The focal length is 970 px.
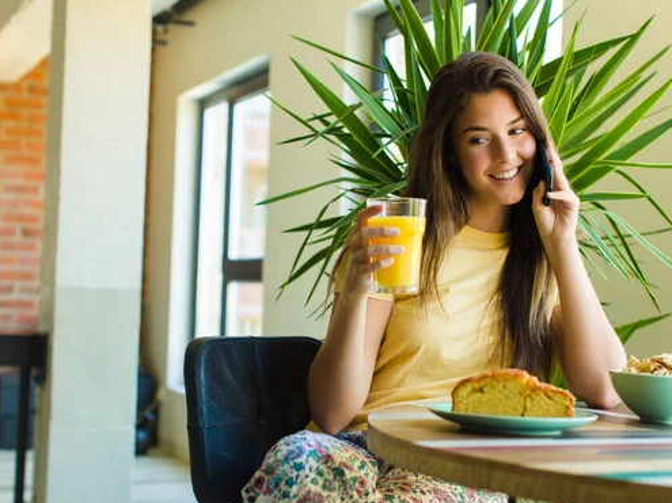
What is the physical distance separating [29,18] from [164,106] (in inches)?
63.4

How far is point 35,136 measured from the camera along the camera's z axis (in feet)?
20.9

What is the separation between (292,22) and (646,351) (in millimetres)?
2644

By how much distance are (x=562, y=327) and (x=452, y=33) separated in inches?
36.1

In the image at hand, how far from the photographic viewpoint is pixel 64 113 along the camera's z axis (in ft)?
10.6

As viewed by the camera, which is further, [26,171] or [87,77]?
[26,171]

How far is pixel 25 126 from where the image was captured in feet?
20.9

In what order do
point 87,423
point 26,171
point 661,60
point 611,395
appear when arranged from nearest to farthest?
point 611,395, point 661,60, point 87,423, point 26,171

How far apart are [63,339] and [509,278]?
1936mm

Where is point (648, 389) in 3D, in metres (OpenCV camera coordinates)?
(0.41, 0.18, 1.25)

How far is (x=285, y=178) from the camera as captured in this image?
4.49 m

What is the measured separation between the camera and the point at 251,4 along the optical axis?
4988 millimetres

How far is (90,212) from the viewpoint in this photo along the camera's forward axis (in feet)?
10.7

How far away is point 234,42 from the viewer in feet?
17.2

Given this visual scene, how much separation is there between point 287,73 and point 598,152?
8.61 feet

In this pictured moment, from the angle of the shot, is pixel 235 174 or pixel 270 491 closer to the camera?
pixel 270 491

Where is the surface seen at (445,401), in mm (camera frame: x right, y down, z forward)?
(158, 217, 1388)

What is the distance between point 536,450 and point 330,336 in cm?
59

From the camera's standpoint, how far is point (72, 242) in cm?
323

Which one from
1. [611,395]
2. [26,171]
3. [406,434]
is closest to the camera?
[406,434]

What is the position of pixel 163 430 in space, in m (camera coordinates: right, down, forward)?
(-1.05, 1.09, 5.91)

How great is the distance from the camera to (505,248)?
1.75m

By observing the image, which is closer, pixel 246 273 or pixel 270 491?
pixel 270 491
